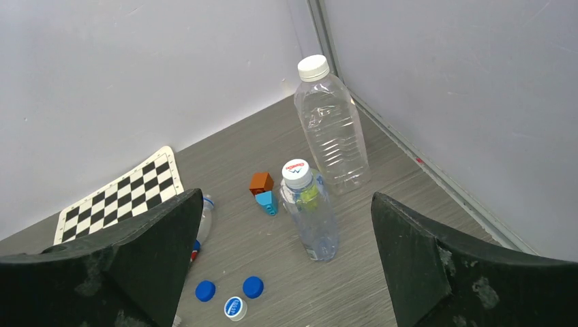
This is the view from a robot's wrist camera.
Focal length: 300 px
Q1. In a coordinate system for this image where y increases upward, would the bottle at x=324, y=102 get a higher y value than the blue cap at x=253, y=286?
A1. yes

Q2. Would telling the robot to swing its gripper leftward in the camera frame send it away from it or toward it, with respect to the bottle at x=324, y=102?
A2. away from it

